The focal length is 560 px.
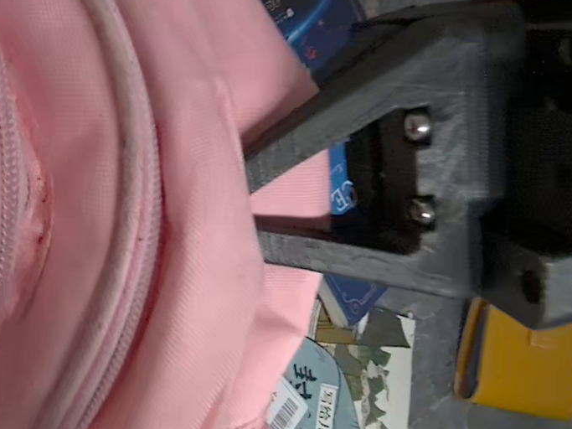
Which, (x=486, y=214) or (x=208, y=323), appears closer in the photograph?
(x=208, y=323)

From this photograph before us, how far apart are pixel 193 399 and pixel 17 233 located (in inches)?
2.07

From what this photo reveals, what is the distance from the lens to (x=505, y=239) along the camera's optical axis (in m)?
0.17

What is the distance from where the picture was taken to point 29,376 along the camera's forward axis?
0.11 m

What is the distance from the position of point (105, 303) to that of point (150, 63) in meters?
0.05

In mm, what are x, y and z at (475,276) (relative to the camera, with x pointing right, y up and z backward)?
(46, -17, -177)

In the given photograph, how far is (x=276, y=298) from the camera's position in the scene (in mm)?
172

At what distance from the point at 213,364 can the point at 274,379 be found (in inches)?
1.80

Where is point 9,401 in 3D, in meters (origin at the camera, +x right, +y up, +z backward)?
(-0.057, -0.037, -0.106)

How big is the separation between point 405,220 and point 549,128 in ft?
0.12

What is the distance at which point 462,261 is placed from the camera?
175 millimetres

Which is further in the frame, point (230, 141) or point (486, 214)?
point (486, 214)

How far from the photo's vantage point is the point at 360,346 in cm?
44.5

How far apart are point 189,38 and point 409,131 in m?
0.06

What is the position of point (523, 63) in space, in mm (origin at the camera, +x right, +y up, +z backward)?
(50, 31, -166)

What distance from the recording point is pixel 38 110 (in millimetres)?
116

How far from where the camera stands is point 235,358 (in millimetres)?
134

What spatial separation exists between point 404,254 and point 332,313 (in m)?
0.26

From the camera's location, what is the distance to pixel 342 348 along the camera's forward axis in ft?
1.43

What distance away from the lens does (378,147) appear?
18.3 centimetres
